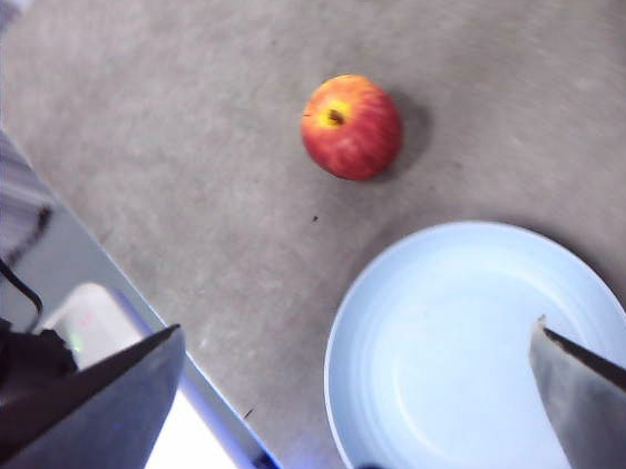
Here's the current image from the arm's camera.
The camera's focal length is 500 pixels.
Operator: What's the planar correction from the current tool axis to the apple near (352, 126), in centimetres?
Robot: left by 1 centimeter, up by 2 centimeters
Operator: Please estimate how far the apple near (352, 126) lies ahead of the gripper tips along its pointing axis. I need it in centimetres.
Robot: 23 centimeters
